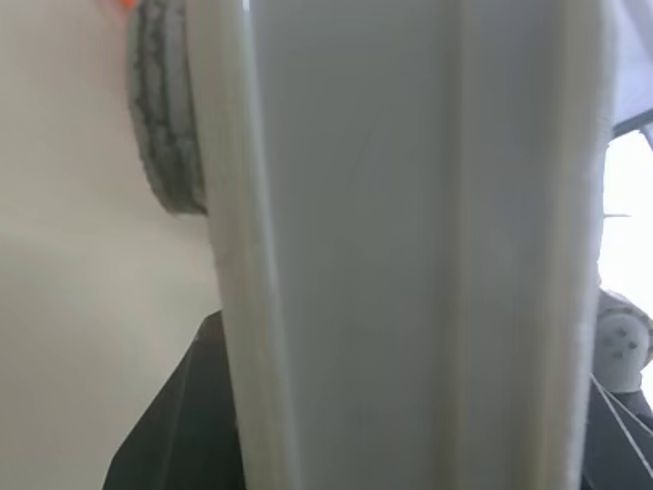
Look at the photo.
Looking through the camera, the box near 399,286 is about 2.2 inches away.
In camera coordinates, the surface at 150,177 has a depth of 2.5 inches.
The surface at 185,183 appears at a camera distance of 2.4 inches.
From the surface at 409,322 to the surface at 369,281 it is 0.2 inches.
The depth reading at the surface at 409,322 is 2.2 inches.
